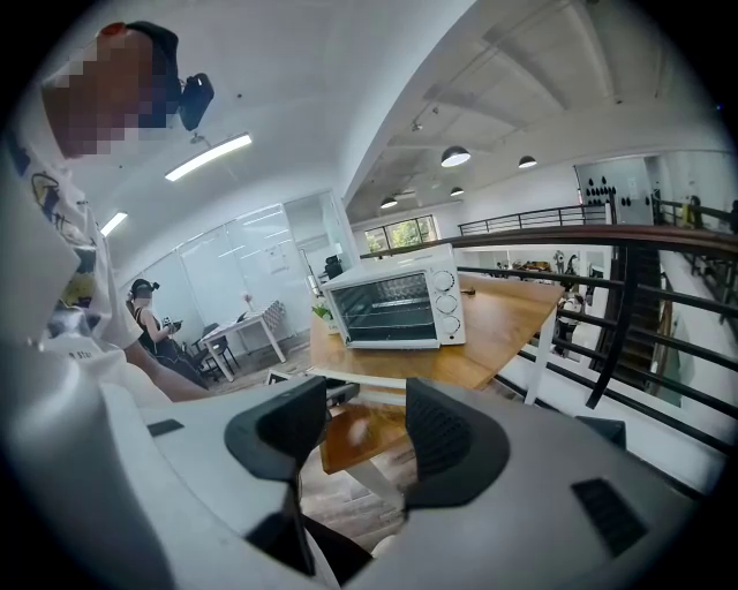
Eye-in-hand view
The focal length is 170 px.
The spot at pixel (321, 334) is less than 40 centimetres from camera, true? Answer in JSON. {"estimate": false}
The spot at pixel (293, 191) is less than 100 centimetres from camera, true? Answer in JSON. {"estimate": false}
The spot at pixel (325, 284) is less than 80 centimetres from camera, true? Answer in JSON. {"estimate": true}
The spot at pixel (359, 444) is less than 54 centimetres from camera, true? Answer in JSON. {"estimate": true}
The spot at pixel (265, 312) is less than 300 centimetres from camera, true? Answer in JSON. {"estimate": true}
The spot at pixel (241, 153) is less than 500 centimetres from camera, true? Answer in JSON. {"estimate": true}
